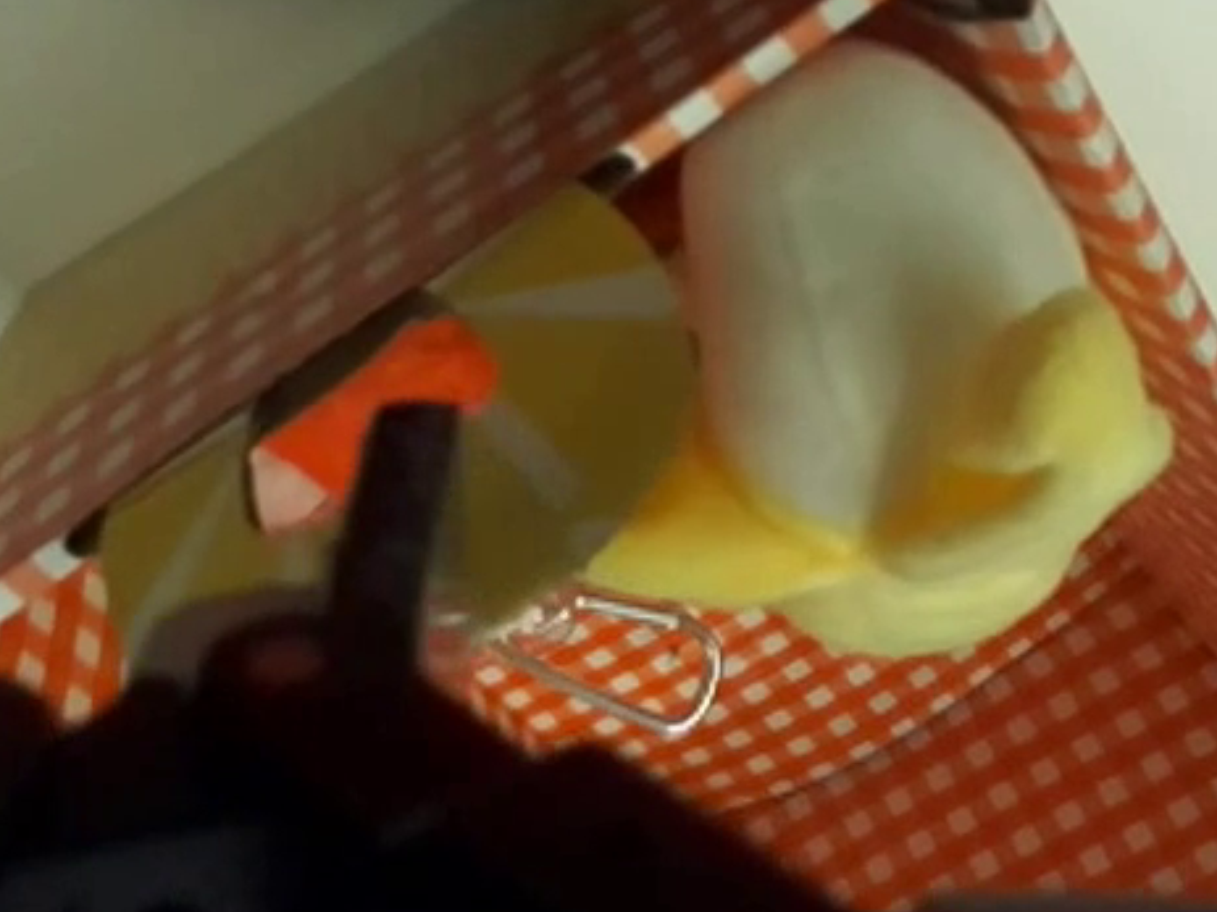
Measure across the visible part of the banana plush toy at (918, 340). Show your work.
Physical size ≈ 6.8 cm
Edge pixels: (848, 650), (972, 102)
Size in pixels = √((972 - 848)² + (650 - 102)²) = 562 px
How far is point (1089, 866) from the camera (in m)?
0.395
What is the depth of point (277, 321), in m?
0.246
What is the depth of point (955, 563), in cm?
21.1
